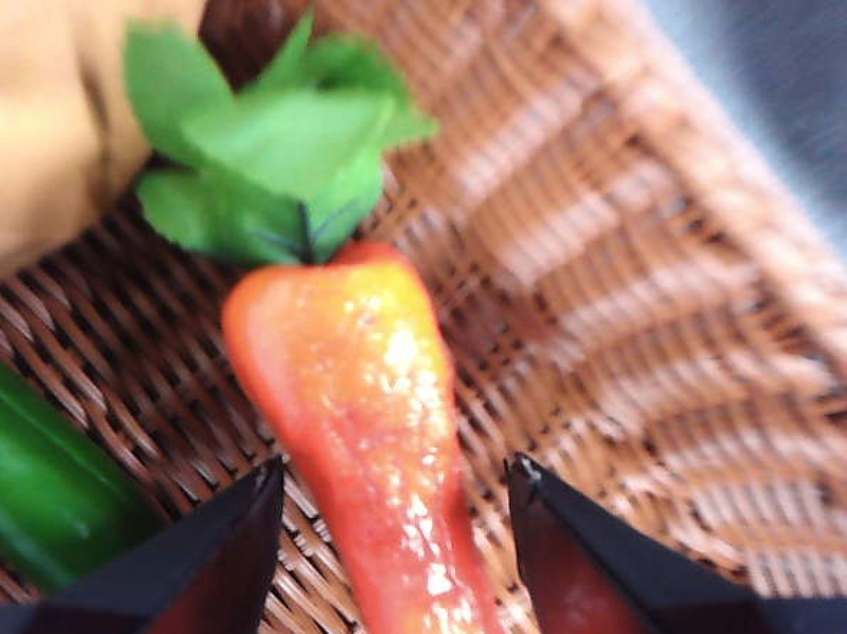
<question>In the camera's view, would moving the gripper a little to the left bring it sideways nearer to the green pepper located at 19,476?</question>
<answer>Yes</answer>
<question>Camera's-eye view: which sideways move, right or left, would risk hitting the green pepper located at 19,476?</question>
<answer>Left</answer>
